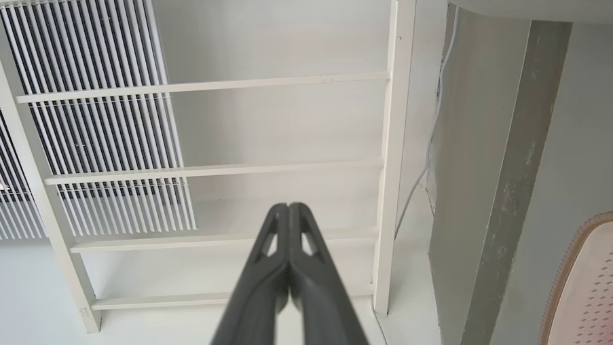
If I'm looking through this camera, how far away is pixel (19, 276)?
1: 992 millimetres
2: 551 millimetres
1

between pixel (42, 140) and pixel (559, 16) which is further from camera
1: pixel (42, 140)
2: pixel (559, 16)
1

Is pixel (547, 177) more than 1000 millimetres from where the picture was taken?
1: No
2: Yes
1

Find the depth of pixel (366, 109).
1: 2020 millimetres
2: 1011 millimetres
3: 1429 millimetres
2

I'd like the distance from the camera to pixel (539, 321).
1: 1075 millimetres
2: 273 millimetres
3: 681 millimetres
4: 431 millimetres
3

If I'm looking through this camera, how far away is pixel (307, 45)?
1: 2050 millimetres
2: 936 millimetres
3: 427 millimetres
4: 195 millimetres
2

